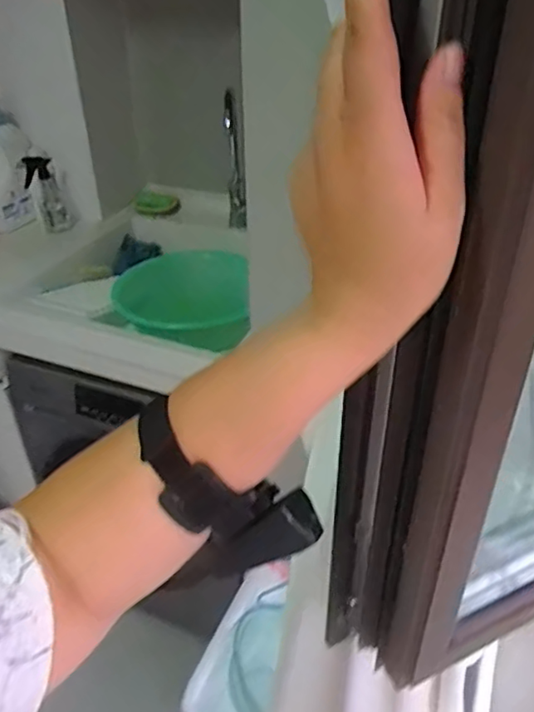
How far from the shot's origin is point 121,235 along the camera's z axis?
1448mm

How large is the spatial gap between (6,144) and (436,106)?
4.119 ft

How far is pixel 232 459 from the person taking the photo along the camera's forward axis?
1.013ft

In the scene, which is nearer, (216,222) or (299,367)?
(299,367)

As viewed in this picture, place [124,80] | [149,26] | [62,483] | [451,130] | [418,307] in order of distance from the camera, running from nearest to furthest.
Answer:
[451,130], [418,307], [62,483], [149,26], [124,80]

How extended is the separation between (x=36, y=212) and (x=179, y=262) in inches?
14.66

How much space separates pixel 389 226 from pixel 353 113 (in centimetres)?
4.9

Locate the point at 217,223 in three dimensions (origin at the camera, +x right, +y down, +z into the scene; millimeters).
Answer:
(-128, -342, 1472)

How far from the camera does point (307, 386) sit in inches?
11.16

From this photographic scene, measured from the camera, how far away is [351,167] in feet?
0.80

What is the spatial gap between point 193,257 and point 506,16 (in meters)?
1.14

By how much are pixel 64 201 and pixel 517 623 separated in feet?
4.14

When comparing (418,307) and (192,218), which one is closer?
(418,307)

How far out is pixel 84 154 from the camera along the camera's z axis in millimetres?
1384

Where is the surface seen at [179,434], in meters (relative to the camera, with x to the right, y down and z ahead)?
(-0.046, 0.041, 0.308)

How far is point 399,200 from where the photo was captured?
0.24 meters

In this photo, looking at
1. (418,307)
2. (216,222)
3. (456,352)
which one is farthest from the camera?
(216,222)

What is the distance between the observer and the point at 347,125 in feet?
0.79

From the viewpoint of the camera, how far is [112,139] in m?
1.40

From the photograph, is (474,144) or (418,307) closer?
(474,144)

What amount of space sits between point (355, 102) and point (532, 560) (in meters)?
0.45

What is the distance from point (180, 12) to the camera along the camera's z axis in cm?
113.8

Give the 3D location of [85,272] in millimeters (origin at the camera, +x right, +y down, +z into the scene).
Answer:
(-442, -206, 1394)
